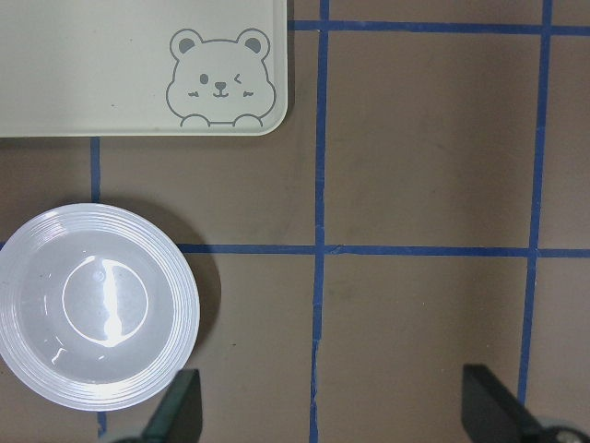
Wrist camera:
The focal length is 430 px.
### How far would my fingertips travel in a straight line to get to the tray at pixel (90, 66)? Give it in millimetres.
About 431 millimetres.

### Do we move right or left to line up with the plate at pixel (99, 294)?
Left.

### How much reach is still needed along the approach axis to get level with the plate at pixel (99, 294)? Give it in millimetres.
About 310 millimetres.

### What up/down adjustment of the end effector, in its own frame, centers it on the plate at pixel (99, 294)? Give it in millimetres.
Down by 58 millimetres.

